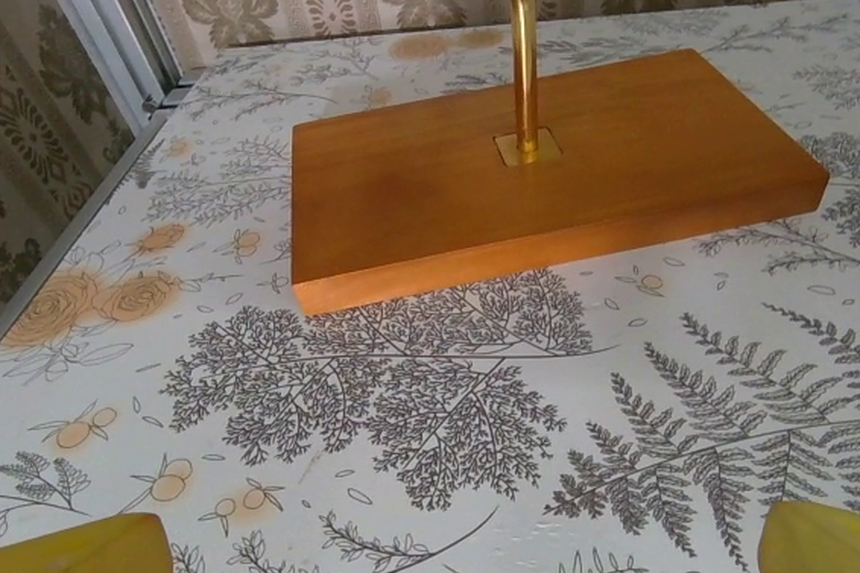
Prompt: What's the along-axis gap between the gripper tips and the brass rod? A rough figure will do.
Response: 18 cm

Prompt: To aim at the brass rod, where should the TCP go, across and up or down? A rough figure will do.
Response: right: 3 cm and up: 7 cm

Prompt: How do I get my jaws over to the orange wooden block? Need all three directions. A rough figure will do.
Response: right: 4 cm, up: 2 cm and forward: 18 cm

